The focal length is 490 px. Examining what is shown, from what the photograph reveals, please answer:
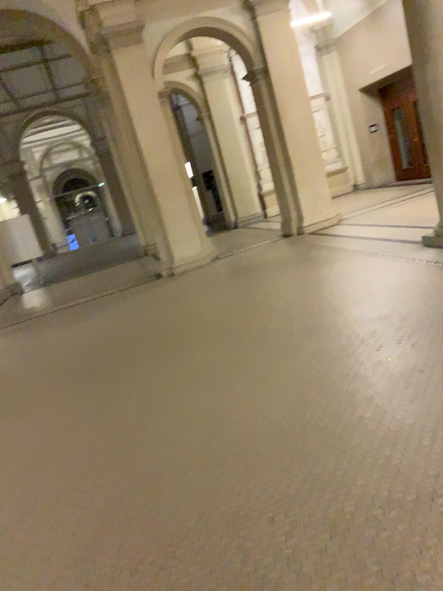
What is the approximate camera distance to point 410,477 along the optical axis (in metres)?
2.10

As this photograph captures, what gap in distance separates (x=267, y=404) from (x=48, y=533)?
142 cm

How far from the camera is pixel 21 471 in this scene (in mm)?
3174

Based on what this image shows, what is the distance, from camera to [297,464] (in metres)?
2.41

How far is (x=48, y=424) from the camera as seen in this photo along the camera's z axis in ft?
12.4

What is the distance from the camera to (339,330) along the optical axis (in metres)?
4.05

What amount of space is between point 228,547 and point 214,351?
95.0 inches

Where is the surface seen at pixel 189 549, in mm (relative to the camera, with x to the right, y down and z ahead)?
(-129, 1080, 2041)

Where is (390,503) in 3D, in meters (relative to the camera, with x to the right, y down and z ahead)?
(0.69, 0.87, 1.99)

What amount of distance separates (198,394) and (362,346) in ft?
4.09

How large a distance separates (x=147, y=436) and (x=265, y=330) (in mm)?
1744

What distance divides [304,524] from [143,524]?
774mm

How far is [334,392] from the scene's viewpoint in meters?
3.03

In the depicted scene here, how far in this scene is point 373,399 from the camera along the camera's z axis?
2.82m

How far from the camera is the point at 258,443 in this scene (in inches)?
106

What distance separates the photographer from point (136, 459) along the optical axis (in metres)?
2.90

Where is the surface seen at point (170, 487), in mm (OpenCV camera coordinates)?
(-254, 1014, 2518)
